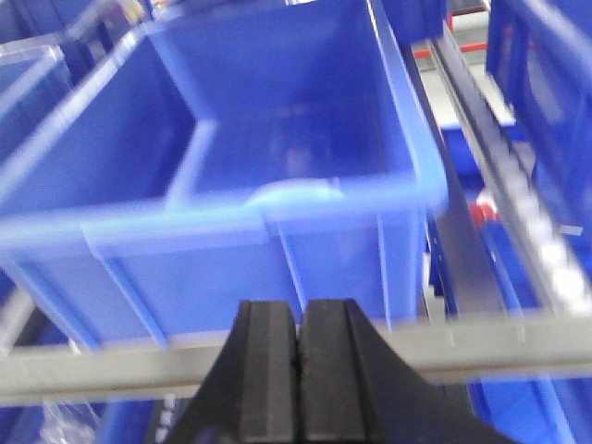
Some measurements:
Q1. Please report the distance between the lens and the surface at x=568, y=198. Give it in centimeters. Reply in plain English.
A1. Its depth is about 49 cm.

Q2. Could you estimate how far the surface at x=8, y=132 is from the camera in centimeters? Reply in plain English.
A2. That's 55 cm.

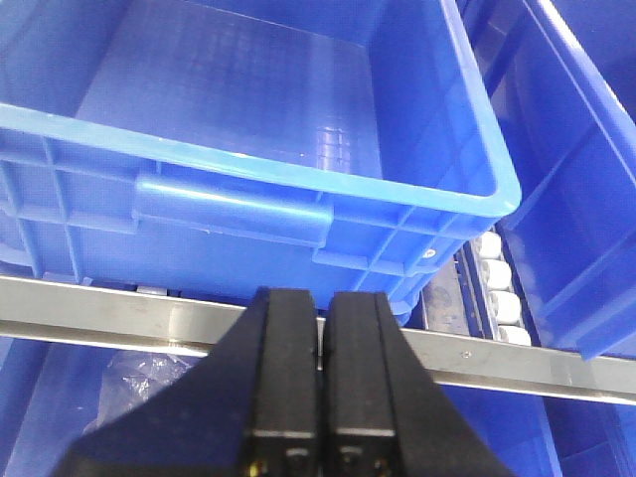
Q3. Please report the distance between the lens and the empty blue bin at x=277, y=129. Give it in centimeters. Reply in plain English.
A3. Its depth is about 51 cm.

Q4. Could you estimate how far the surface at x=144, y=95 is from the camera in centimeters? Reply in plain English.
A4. That's 48 cm.

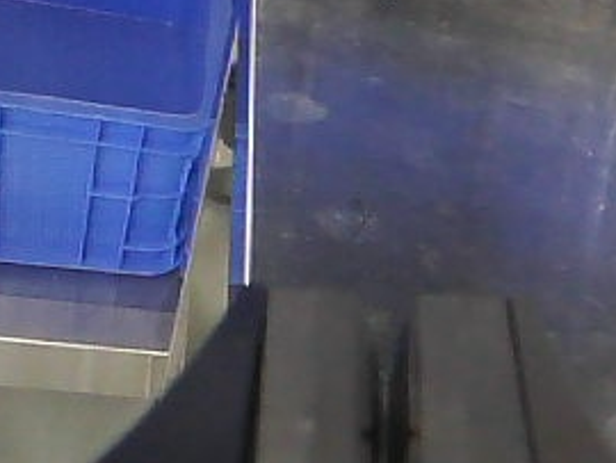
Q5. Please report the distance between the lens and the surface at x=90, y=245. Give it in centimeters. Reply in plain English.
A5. Its depth is about 84 cm.

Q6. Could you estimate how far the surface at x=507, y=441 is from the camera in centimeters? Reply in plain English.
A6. That's 10 cm.

